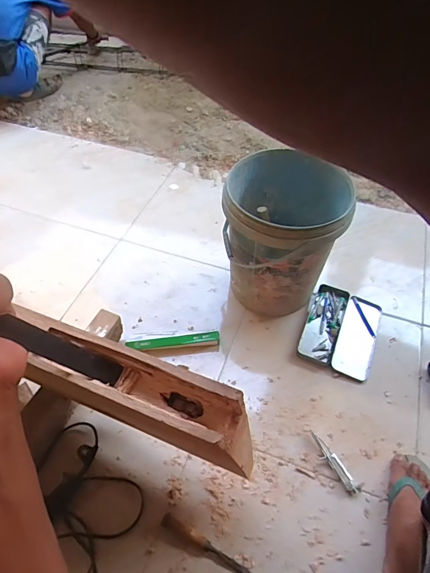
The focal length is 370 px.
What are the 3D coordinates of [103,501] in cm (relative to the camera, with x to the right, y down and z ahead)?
(-24.2, 46.5, 78.3)

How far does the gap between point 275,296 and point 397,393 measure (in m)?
0.395

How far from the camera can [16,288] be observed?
3.667ft

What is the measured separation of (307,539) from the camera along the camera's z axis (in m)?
0.745

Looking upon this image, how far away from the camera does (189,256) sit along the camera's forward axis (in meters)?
1.242

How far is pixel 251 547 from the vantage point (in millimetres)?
738

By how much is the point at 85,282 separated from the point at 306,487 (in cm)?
84.0

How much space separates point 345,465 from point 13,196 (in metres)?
1.424

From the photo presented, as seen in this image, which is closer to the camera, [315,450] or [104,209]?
[315,450]

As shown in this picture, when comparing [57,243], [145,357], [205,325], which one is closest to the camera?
[145,357]

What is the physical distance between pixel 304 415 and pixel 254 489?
0.215m

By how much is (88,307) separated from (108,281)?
0.104m

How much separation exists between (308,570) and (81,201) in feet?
4.320

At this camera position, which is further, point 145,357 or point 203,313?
point 203,313

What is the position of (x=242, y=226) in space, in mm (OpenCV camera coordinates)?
(62, -136, 833)

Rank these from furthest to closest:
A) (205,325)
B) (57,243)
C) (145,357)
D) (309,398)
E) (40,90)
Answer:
(40,90) → (57,243) → (205,325) → (309,398) → (145,357)

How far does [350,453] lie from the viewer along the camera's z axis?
846 mm

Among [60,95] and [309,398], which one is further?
[60,95]

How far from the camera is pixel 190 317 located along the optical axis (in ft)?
3.550

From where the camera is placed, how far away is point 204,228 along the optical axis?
1317 mm

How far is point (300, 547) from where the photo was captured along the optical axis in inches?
29.03

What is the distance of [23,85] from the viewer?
1.709 m

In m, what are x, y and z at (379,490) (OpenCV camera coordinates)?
(0.362, 0.451, 0.797)
